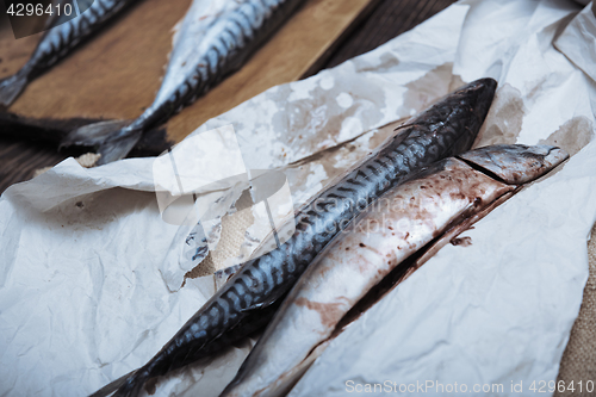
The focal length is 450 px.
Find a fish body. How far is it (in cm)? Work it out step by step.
Position in the image: (323, 225)
Endpoints: (116, 394), (495, 82)
Apparent size = √((495 − 116)² + (394 − 82)²) = 491 px
Real size ≈ 27.7 cm
Depth = focal length × real size / apparent size = 450 × 27.7 / 491 = 25.4 cm
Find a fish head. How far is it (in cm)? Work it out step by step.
Position in the image: (515, 161)
Endpoints: (459, 157), (567, 157)
Apparent size = 567 − 459 = 108 px
Real size ≈ 6.1 cm
Depth = focal length × real size / apparent size = 450 × 6.1 / 108 = 25.4 cm
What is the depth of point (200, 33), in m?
0.406
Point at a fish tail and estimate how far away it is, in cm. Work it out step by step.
Position in the image: (105, 138)
Endpoints: (62, 140), (140, 138)
Apparent size = √((140 − 62)² + (140 − 138)²) = 78 px
Real size ≈ 5.8 cm
Depth = focal length × real size / apparent size = 450 × 5.8 / 78 = 33.5 cm
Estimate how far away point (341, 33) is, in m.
0.394
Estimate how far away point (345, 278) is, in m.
0.220
